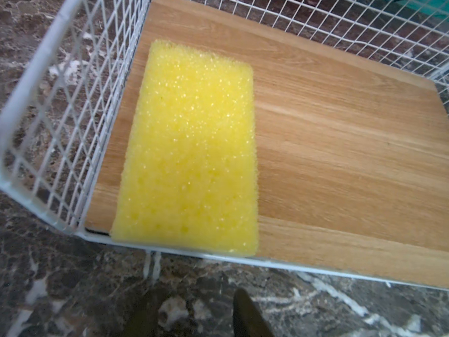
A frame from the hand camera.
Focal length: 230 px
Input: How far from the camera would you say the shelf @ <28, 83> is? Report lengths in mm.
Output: about 55 mm
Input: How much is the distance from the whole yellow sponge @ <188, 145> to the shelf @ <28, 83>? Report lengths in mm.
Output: about 75 mm
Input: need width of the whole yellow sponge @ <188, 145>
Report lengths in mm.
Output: about 70 mm
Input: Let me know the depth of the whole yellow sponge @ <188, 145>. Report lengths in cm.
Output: about 11.9 cm
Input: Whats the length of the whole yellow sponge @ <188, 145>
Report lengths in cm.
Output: about 11.6 cm
